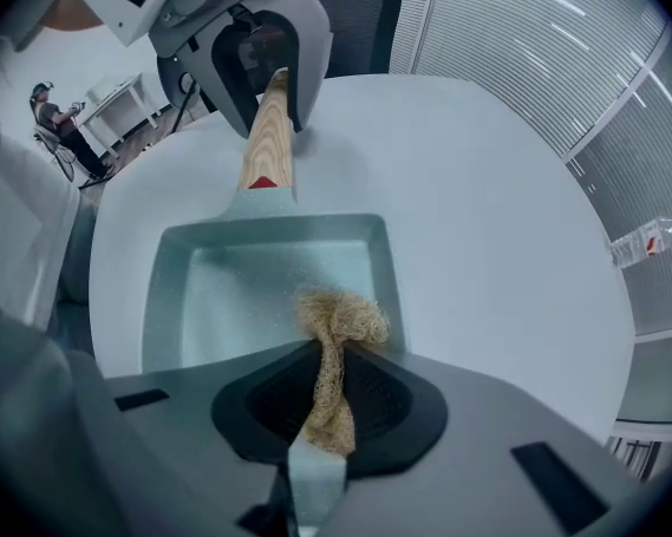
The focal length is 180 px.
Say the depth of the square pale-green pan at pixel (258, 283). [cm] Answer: 12.1
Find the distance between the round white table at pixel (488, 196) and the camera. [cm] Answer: 15.4
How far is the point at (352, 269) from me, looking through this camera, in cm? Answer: 12.6
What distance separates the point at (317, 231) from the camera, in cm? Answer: 11.8
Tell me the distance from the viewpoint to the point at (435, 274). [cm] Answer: 12.9
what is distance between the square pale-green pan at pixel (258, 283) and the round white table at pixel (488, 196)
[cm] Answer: 24.4
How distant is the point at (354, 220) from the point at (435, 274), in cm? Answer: 7.7
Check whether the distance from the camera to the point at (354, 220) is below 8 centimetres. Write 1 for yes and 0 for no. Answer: 0
